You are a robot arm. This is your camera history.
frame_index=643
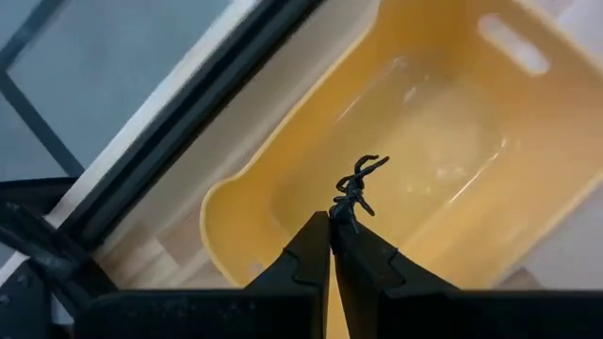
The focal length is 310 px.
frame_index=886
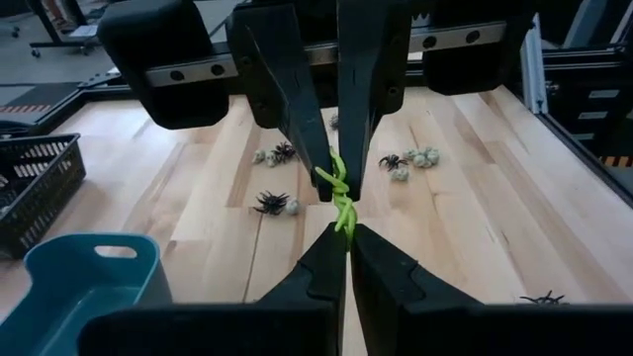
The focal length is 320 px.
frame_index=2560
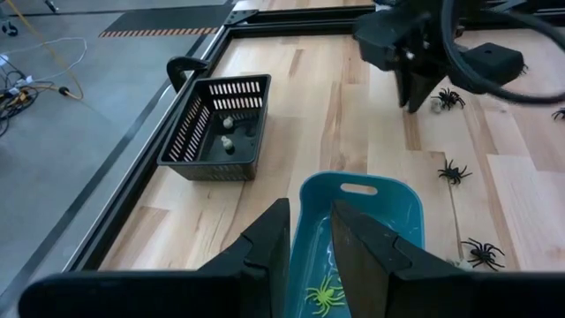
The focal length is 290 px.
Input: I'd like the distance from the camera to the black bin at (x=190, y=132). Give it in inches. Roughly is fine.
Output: 15 inches.
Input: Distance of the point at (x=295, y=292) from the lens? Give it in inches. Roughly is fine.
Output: 10 inches.
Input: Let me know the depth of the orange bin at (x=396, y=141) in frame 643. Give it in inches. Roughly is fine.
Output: 7 inches.
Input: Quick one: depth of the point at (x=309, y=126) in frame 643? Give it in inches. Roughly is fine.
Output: 6 inches.
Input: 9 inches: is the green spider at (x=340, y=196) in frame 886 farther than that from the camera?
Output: No.
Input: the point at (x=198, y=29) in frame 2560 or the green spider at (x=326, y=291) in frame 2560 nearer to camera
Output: The green spider at (x=326, y=291) in frame 2560.
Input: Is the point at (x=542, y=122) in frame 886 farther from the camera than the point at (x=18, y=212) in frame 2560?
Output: No.
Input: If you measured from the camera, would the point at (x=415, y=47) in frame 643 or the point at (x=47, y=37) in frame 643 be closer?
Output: The point at (x=415, y=47) in frame 643.
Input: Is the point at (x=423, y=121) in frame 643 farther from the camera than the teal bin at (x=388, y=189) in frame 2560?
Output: No.
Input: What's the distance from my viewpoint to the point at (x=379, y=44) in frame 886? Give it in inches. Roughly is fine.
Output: 5 inches.
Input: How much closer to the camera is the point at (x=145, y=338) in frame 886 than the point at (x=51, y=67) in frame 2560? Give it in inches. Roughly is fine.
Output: 97 inches.
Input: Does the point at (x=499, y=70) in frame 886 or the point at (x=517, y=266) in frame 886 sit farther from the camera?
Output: The point at (x=517, y=266) in frame 886.
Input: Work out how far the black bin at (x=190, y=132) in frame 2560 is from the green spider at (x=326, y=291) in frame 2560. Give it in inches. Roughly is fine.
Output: 10 inches.
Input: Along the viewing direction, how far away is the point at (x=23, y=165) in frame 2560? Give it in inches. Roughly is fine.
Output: 68 inches.
